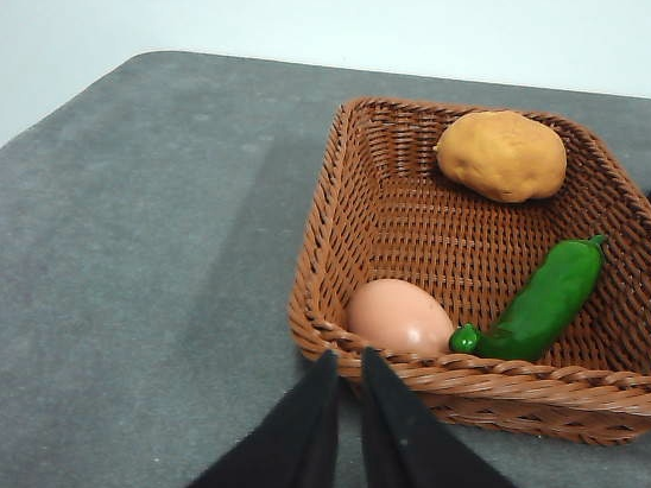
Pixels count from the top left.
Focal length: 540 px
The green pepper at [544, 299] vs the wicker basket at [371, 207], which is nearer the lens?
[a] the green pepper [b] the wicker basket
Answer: [a] the green pepper
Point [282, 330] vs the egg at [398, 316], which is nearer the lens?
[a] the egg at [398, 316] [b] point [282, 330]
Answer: [a] the egg at [398, 316]
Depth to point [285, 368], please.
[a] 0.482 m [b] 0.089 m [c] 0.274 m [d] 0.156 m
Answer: [c] 0.274 m
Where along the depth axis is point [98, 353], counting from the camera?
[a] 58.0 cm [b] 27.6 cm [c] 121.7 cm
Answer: [b] 27.6 cm
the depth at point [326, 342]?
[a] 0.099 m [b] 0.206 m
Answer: [b] 0.206 m
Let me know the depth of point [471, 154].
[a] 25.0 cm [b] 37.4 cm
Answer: [b] 37.4 cm
